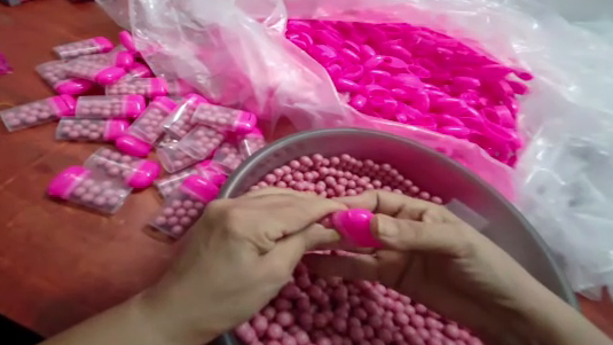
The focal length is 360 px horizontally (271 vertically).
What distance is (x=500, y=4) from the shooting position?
465 mm

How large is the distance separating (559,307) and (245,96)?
1.064ft

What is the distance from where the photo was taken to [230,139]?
0.409m

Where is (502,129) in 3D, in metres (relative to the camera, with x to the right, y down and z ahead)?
(0.246, -0.075, 0.484)

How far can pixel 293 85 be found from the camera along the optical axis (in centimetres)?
39.2

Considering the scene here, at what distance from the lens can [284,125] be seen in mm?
430

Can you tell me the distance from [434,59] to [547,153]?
20.5cm

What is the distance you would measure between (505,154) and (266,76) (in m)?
0.342

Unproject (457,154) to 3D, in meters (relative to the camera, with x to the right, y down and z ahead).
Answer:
(0.163, -0.029, 0.421)

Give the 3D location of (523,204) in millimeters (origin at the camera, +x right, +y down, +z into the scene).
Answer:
(230, 38, 449)

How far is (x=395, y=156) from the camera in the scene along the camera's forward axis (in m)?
0.422

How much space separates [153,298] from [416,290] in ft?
0.533

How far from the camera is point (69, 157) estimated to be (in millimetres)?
364

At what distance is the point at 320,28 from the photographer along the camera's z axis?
1.557 feet

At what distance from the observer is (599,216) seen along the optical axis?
465 millimetres

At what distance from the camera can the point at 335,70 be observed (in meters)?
0.433
